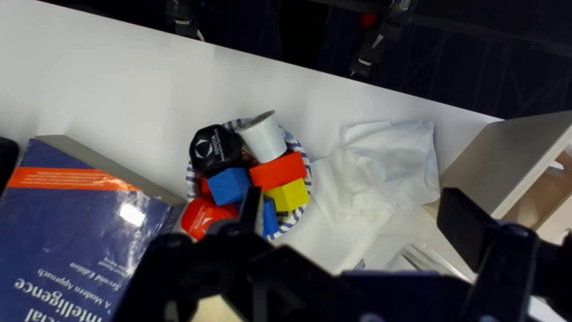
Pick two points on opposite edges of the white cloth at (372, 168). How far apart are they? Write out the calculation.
True span ≈ 12.8 cm
Endpoints: (367, 123), (380, 224)
Span in the image = √((380 − 367)² + (224 − 123)²) = 102 px
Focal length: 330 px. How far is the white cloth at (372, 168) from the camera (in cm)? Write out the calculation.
Depth = focal length × true span / span in the image = 330 × 12.8 / 102 = 41.4 cm
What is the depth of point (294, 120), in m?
0.428
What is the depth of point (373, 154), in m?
0.397
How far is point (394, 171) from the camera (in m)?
0.380
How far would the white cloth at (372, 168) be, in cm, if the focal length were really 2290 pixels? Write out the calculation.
Depth = focal length × true span / span in the image = 2290 × 12.8 / 102 = 287.4 cm
